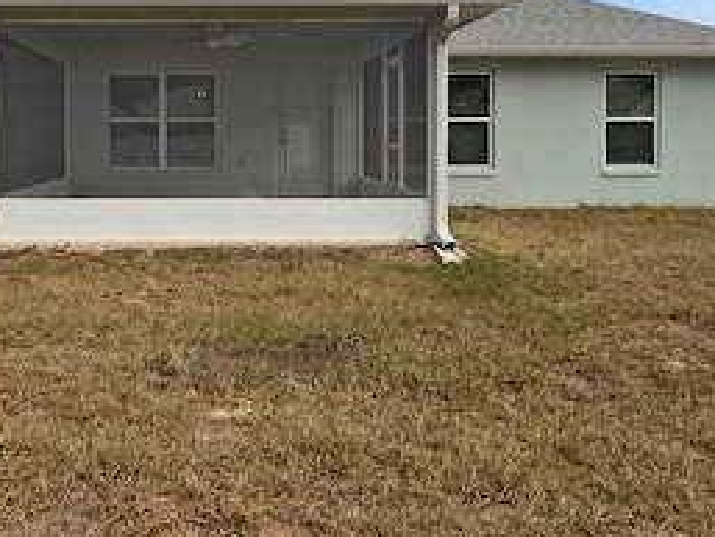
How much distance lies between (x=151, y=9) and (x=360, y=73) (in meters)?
4.49

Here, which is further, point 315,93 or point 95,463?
point 315,93

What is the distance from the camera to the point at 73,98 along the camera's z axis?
1238 centimetres

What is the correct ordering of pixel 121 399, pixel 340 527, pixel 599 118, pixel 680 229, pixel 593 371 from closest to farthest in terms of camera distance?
pixel 340 527 → pixel 121 399 → pixel 593 371 → pixel 680 229 → pixel 599 118

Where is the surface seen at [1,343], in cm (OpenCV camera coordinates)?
(-247, 52, 567)

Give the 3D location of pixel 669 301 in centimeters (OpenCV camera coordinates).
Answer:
(248, 22, 747)

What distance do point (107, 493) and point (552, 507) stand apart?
1.79 metres

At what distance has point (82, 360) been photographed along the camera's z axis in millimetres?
5371

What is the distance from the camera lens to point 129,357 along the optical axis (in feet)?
17.9

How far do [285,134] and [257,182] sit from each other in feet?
2.88

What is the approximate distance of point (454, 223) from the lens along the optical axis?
11854 millimetres

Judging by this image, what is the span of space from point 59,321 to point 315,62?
7.62m

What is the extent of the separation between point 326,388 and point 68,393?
1477mm

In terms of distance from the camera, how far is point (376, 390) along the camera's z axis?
5021 mm

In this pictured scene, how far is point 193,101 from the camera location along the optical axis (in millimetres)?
12570

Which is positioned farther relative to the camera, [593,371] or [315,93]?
[315,93]

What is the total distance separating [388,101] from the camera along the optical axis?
1106cm

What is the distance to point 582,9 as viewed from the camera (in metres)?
15.1

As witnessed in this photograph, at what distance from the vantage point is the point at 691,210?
45.1ft

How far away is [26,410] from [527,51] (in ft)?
34.9

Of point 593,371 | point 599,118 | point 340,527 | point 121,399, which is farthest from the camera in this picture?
point 599,118

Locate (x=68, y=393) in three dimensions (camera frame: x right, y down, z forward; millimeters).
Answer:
(-1652, 699, 4731)

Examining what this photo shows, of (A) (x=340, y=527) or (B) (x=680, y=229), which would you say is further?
(B) (x=680, y=229)
